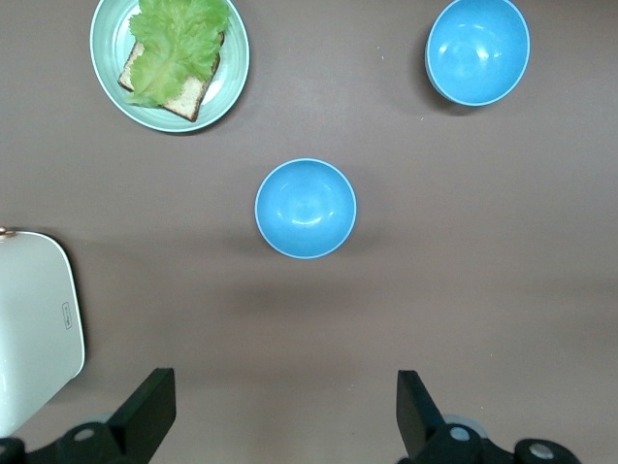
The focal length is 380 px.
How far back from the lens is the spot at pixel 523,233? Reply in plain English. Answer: 57.6 centimeters, roughly.
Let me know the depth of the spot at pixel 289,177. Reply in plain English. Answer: The spot at pixel 289,177 sits about 52.1 centimeters away.
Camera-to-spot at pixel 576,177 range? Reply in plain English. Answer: Roughly 56.4 centimeters.
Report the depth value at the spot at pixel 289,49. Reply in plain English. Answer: It's roughly 51.3 centimeters from the lens.
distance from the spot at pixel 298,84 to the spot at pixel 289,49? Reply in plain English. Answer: That's roughly 4.8 centimeters.
